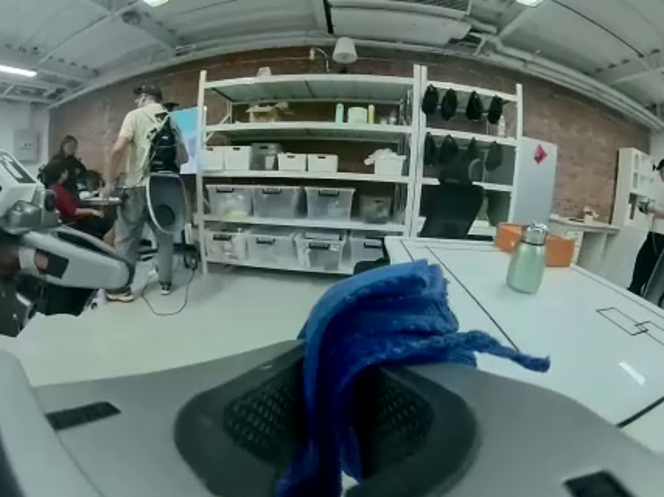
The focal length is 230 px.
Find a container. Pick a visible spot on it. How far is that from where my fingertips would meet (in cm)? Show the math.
Where the fingertips would meet: pixel (324, 337), depth ≈ 10.7 cm
Container: pixel (325, 202), depth ≈ 203.0 cm
Ahead = object depth − fingertip depth = 203.0 − 10.7 = 192.3 cm
Right of the fingertips ≈ -10.9 cm
Down from the fingertips ≈ -26.4 cm
Total distance = √(ahead² + right² + down²) = √(192.3² + (-10.9)² + (-26.4)²) = 194.4 cm
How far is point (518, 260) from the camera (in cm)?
41.3
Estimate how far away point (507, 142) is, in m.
1.812
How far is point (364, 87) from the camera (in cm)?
203.5
